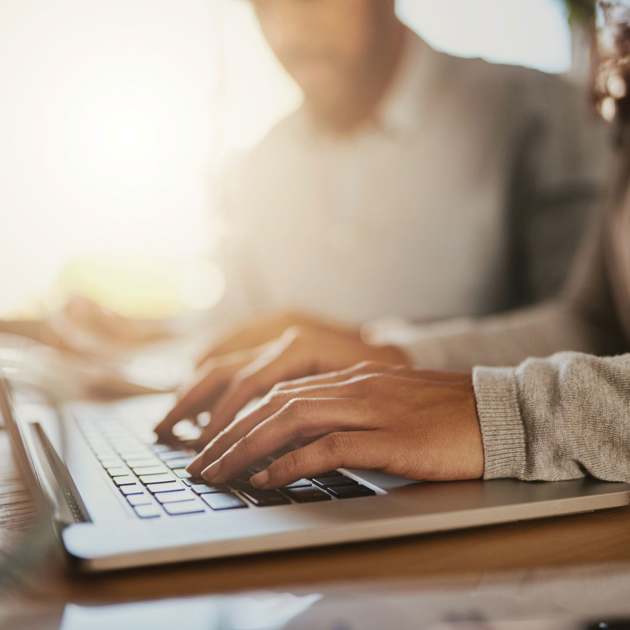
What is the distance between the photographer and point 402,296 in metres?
1.50

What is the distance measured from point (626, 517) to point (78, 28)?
1.55 meters

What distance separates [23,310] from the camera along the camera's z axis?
53.9 inches

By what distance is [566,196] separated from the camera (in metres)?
1.26

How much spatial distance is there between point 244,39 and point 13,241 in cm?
80

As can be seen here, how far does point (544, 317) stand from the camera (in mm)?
837

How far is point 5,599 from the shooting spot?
0.24 metres

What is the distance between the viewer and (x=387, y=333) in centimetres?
106

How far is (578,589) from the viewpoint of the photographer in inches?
10.3

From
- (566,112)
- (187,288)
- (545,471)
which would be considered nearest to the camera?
(545,471)

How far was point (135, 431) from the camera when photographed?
0.54 meters

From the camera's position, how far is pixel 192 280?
155 centimetres

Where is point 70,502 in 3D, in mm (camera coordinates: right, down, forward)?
(-141, 108, 320)

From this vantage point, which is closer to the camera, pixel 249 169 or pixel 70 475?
pixel 70 475

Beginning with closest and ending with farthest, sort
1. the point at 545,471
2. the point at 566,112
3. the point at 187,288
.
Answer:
the point at 545,471, the point at 566,112, the point at 187,288

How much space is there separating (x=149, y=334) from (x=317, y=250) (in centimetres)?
51

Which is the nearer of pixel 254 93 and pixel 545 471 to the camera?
pixel 545 471

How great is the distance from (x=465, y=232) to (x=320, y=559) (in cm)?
125

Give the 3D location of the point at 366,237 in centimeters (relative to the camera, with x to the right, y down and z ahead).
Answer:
(14, -21, 151)

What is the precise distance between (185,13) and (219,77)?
0.17 m

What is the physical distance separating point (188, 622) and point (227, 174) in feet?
4.78

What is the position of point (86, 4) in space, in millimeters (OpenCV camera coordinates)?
(-570, -773, 1381)
